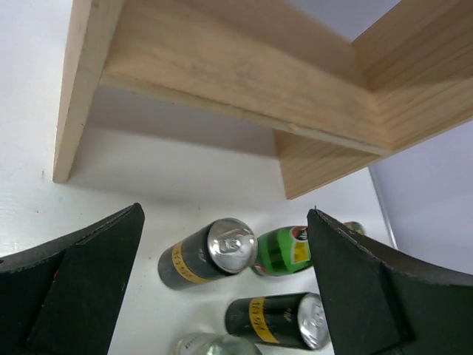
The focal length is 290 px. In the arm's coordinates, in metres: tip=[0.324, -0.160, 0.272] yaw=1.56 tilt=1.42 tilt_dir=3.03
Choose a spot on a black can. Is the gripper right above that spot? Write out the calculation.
Black can: at (219, 251)
Going straight down, the gripper lands at: (105, 281)
Offset right in the image ≈ 0.065 m
Offset up in the image ≈ 0.016 m
Image right, in the arm's axes = (cos(yaw), sin(yaw)) = (cos(1.56), sin(1.56)) = (0.011, 1.000)
Image up, in the arm's axes = (-sin(yaw), cos(yaw)) = (-1.000, 0.011)
Move = offset right × image right + offset up × image up = 0.065 × (0.011, 1.000) + 0.016 × (-1.000, 0.011) = (-0.015, 0.065) m
New position = tip + move = (0.324, -0.160) + (-0.015, 0.065) = (0.309, -0.095) m
Distance to move = √((-0.015)² + 0.065²) = 0.067 m
Lined up (within 0.02 m)? 0.067 ≥ 0.02, so no
